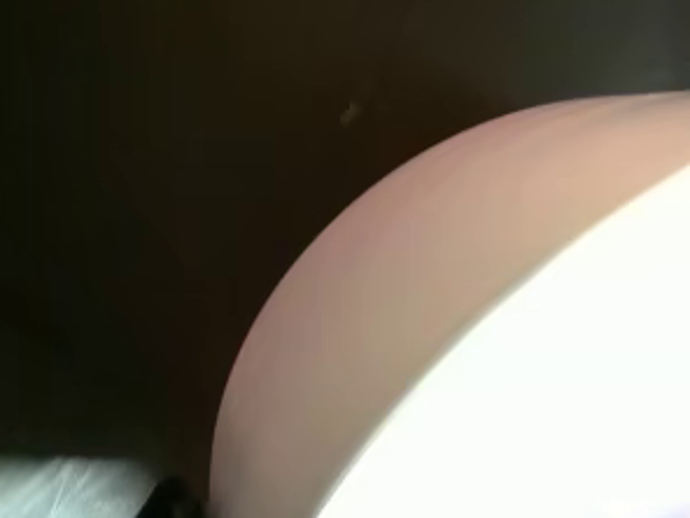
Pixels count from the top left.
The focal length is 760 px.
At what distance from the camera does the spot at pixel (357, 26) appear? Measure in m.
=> 0.099 m.
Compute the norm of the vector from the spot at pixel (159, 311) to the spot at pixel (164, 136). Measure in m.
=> 0.023 m.
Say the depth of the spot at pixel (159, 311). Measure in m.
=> 0.097 m.
